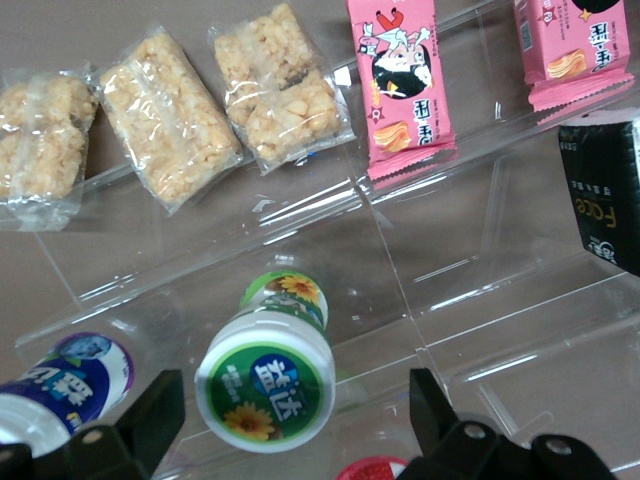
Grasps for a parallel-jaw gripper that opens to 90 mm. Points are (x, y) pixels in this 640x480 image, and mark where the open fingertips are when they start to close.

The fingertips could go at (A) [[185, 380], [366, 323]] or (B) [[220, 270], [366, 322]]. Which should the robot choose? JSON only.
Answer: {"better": "A", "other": "slips"}

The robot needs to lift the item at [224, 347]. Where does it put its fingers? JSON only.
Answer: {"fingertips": [[190, 335], [354, 375]]}

